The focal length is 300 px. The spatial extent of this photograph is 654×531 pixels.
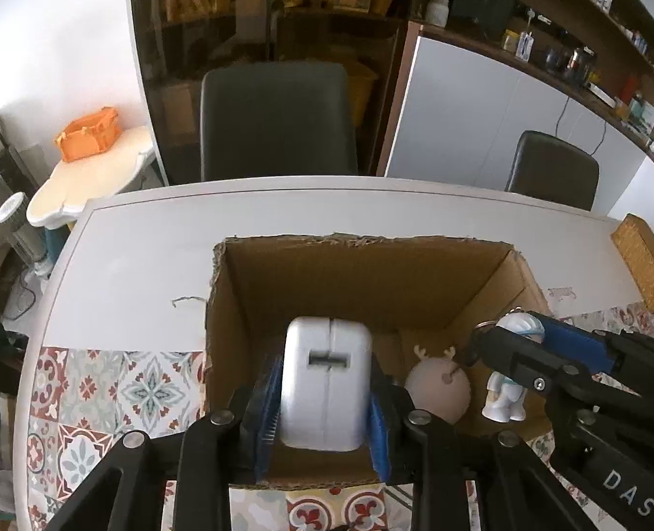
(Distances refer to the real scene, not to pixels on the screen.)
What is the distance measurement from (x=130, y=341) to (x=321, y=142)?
640mm

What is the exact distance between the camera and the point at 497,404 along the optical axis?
10.9 centimetres

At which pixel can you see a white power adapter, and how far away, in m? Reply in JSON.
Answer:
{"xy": [327, 384], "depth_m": 0.084}

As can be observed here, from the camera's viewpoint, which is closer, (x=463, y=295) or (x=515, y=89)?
(x=463, y=295)

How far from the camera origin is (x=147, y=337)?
0.292 meters

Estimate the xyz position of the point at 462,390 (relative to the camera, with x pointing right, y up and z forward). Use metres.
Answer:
(0.128, -0.114, 0.243)

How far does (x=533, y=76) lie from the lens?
2.246 feet

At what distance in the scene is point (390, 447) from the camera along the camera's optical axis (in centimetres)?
6.7

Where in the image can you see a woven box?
[644,262]

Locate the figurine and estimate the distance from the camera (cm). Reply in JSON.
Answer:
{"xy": [507, 394], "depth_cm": 10.7}

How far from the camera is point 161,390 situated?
25.8cm

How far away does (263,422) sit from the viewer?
73mm

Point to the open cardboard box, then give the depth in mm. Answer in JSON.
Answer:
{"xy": [363, 267], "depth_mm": 215}

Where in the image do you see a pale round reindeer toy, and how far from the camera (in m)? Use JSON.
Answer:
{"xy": [439, 384], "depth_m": 0.244}

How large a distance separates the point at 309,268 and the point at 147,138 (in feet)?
4.037

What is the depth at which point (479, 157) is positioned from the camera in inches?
37.89

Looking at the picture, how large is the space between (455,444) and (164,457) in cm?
7.7

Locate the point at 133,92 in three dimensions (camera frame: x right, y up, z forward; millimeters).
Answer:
(-861, 803, 979)

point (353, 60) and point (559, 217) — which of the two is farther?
point (353, 60)

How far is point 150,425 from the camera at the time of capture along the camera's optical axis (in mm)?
233

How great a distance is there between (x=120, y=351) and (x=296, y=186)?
35.1 cm

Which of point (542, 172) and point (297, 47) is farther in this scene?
point (297, 47)

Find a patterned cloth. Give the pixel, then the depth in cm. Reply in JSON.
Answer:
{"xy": [95, 394], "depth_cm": 23.9}
